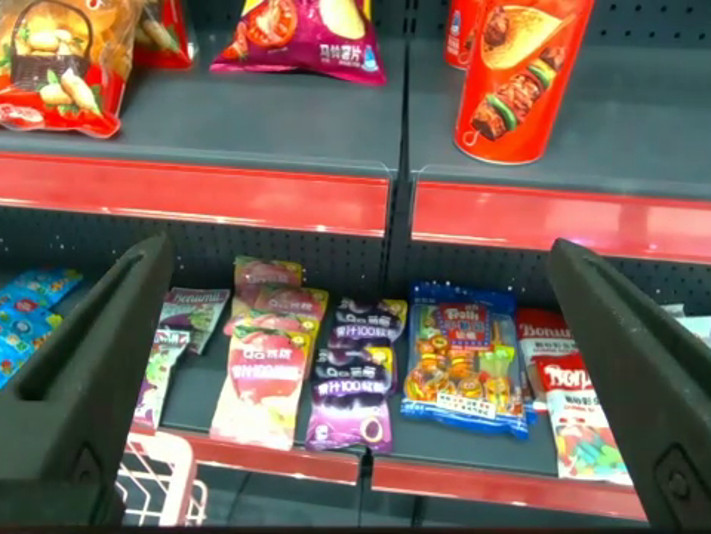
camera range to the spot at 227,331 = 71.2 centimeters
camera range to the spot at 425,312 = 73.9 centimeters
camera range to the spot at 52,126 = 35.5 centimeters
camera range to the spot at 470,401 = 63.6 centimeters
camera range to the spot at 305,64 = 45.2 centimeters
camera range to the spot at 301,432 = 62.2 centimeters
